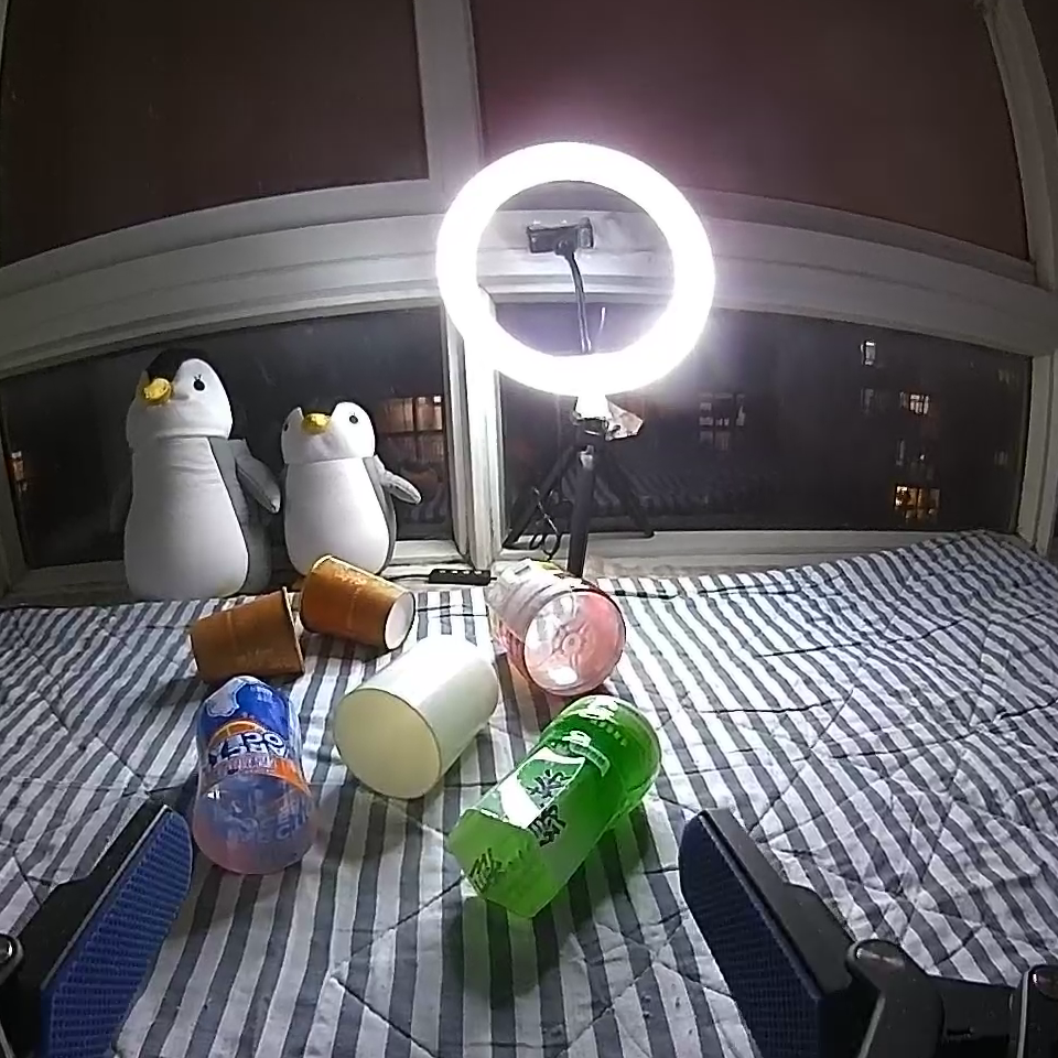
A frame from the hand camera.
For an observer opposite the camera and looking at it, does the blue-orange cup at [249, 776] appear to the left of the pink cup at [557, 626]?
no
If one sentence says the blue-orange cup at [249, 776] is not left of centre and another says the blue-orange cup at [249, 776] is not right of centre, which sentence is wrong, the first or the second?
the first
